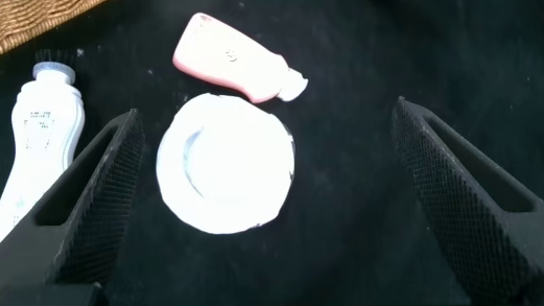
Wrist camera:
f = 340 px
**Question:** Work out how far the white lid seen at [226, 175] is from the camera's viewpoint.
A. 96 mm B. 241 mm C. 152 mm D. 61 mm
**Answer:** B

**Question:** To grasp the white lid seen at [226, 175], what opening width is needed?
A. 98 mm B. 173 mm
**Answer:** A

